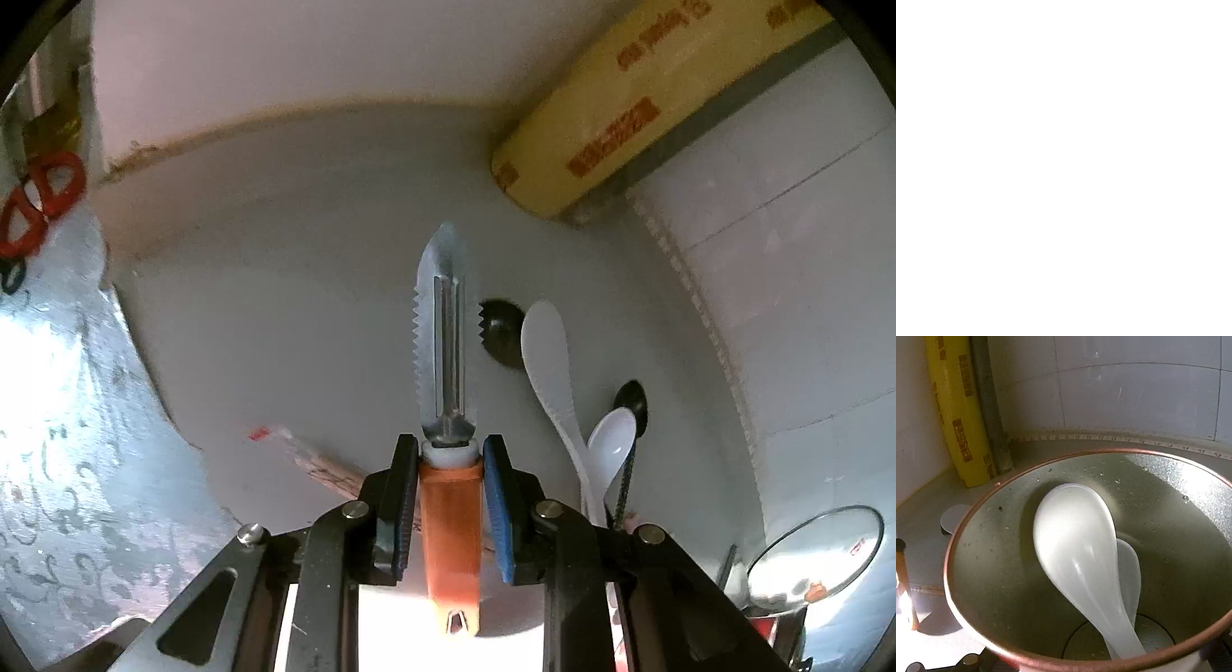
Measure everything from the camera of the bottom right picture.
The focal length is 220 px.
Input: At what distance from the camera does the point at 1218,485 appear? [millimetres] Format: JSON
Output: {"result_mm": 74}
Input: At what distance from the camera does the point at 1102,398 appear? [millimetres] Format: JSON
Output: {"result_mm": 384}
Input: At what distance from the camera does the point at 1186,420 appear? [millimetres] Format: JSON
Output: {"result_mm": 312}
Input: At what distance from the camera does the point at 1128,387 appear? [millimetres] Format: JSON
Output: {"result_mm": 344}
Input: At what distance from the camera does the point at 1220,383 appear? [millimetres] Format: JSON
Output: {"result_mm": 244}
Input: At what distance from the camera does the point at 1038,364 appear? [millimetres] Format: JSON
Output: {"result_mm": 416}
